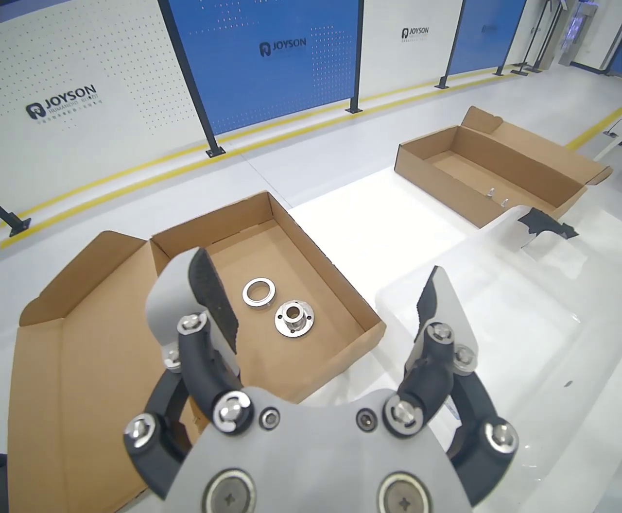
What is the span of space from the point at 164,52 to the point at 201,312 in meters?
1.911

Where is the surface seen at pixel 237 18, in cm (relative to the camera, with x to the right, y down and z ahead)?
(-44.6, -150.0, 135.6)

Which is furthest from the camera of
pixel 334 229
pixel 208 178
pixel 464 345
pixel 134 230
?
pixel 208 178

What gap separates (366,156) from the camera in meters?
1.732

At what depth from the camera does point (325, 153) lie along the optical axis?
69.50 inches

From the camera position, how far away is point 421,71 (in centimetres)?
236.1

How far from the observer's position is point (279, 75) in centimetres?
172.5

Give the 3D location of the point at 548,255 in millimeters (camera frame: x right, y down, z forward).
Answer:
(431, -4, 391)

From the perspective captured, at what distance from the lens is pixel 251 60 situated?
1.559 metres

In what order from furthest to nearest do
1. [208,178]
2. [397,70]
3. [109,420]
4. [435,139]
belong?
1. [397,70]
2. [208,178]
3. [435,139]
4. [109,420]

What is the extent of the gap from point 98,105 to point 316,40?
1.554 meters

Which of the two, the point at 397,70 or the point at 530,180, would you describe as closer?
the point at 530,180

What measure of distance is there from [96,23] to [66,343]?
1.697 metres

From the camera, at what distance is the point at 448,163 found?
0.581 m

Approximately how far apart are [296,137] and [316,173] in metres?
0.580

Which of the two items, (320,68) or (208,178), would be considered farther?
(320,68)

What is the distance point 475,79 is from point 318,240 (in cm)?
386.3

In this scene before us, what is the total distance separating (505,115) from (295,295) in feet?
9.651

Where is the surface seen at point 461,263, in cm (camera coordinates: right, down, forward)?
(26.0, 1.0, 38.8)

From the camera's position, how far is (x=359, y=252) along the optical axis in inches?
16.59

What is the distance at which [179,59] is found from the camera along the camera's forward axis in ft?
4.435

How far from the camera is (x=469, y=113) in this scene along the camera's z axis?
58.6 centimetres

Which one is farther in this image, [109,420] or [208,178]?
[208,178]
